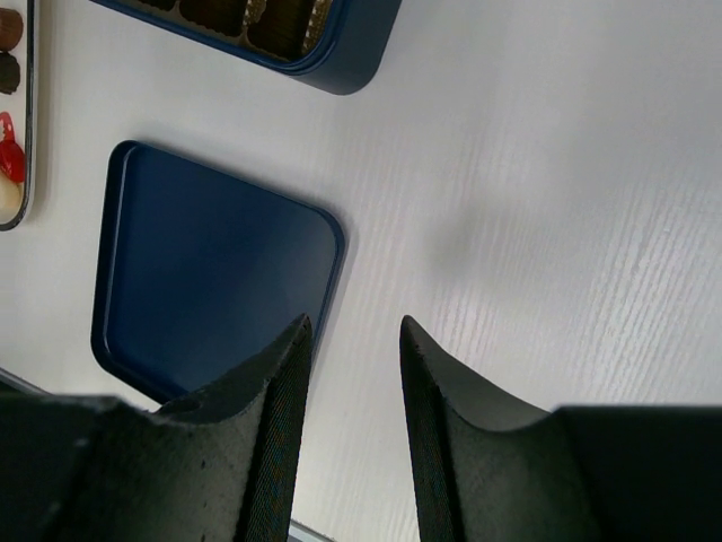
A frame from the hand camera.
(1) Please indicate whether the gripper jaws are to the right or left of the lid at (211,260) in the image.
Solution: right
(2) Picture-wise, does getting the lid to the tray at (20,104) require moving it down or up?
Solution: up
(3) which direction should the gripper slide sideways so it gets farther from the tray at (20,104)?
Solution: right
(4) Advancing 200 mm: do the gripper fingertips pass the lid?
Solution: yep
